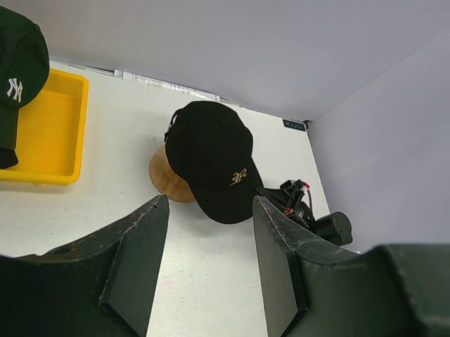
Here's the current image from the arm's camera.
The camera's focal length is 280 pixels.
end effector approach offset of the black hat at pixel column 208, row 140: 27.5 centimetres
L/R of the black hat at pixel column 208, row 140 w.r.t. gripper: left
